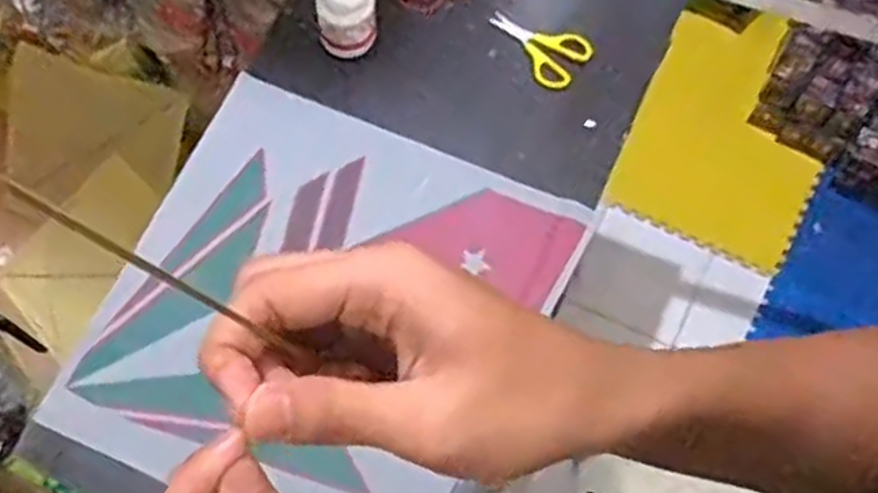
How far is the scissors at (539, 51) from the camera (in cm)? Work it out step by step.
Edges: (489, 21), (594, 49)
Actual size across the view ≈ 11.7 cm
Size in the image = √((594 - 489)² + (49 - 21)²) = 109 px
Focal length ≈ 880 px
Depth = focal length × actual size / size in the image = 880 × 11.7 / 109 = 94.5 cm
